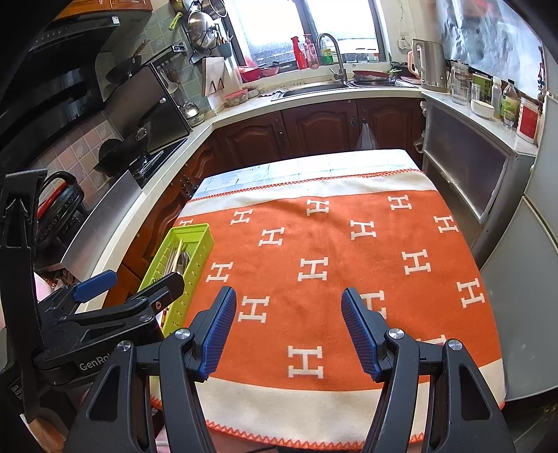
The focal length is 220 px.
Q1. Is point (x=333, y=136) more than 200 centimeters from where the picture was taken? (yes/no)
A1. no

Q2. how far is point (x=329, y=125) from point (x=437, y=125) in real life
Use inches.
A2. The direct distance between point (x=437, y=125) and point (x=329, y=125) works out to 20.9 inches.

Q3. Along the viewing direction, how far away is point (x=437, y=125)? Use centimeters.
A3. Looking through the camera, point (x=437, y=125) is about 69.7 centimeters away.

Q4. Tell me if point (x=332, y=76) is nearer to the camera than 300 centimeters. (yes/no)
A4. yes

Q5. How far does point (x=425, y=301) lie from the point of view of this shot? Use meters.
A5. Point (x=425, y=301) is at a depth of 0.253 meters.

